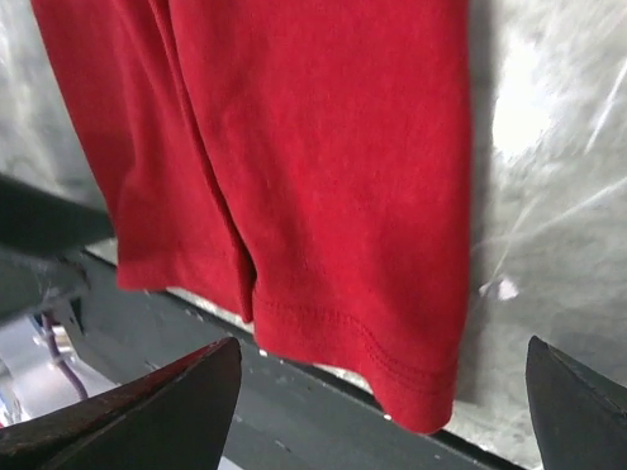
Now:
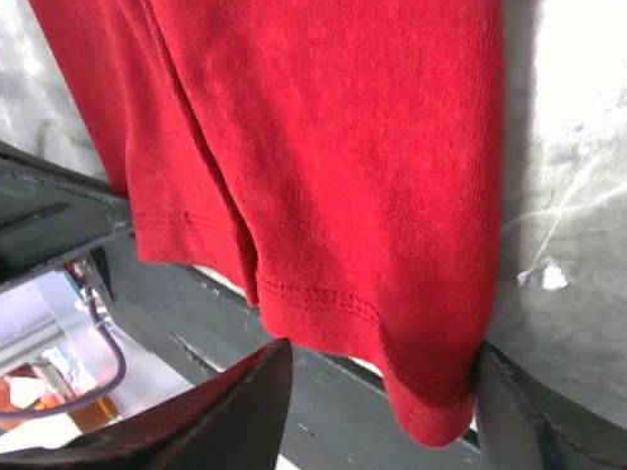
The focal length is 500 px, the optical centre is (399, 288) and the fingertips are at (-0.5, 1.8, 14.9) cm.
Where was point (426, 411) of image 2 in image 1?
[414, 401]
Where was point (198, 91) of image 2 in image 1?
[213, 138]
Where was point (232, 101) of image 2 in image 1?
[243, 147]
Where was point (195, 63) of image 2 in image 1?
[217, 120]
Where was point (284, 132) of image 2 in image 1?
[286, 174]
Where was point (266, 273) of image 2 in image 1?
[264, 293]
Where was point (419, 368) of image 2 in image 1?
[407, 366]
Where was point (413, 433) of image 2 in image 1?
[402, 422]
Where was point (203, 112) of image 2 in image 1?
[216, 154]
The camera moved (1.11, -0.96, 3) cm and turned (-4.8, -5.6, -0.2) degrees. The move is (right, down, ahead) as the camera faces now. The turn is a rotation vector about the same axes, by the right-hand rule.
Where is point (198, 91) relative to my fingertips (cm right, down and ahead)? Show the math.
Same point in image 1: (213, 138)
Lens distortion: small
With the camera's turn undone = (213, 138) rotated by (4.8, 5.6, 0.2) degrees = (263, 96)
Shift in x = 263 - 198 = 65 px
Pixels from centre = 263 - 399 = -136 px
Depth = (focal length × move right - pixels from centre × move ahead) / shift = (500 × 1.11 - (-136) × 3) / 65 = (555 - (-408)) / 65 = 963 / 65 = 14.8 cm
Right of the camera = (x - centre x) × depth / focal length = (198 - 399) × 14.8 / 500 = -5.9 cm
Down from the camera = (y - centre y) × depth / focal length = (91 - 288) × 14.8 / 500 = -5.8 cm
Offset = (right, down, depth) - fingertips = (-5.9, -5.8, 14.8) - (-0.5, 1.8, 14.9) = (-5.4, -7.6, -0.1) cm
Would the fingertips close on that exact spot? no
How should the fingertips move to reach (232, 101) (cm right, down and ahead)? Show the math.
Same point in image 1: (243, 147)
Lens distortion: small
With the camera's turn undone = (243, 147) rotated by (4.8, 5.6, 0.2) degrees = (292, 104)
Shift in x = 292 - 232 = 60 px
Pixels from centre = 292 - 399 = -107 px
Depth = (focal length × move right - pixels from centre × move ahead) / shift = (500 × 1.11 - (-107) × 3) / 60 = (555 - (-321)) / 60 = 876 / 60 = 14.6 cm
Right of the camera = (x - centre x) × depth / focal length = (232 - 399) × 14.6 / 500 = -4.9 cm
Down from the camera = (y - centre y) × depth / focal length = (101 - 288) × 14.6 / 500 = -5.5 cm
Offset = (right, down, depth) - fingertips = (-4.9, -5.5, 14.6) - (-0.5, 1.8, 14.9) = (-4.4, -7.3, -0.3) cm
Would the fingertips close on that exact spot? no
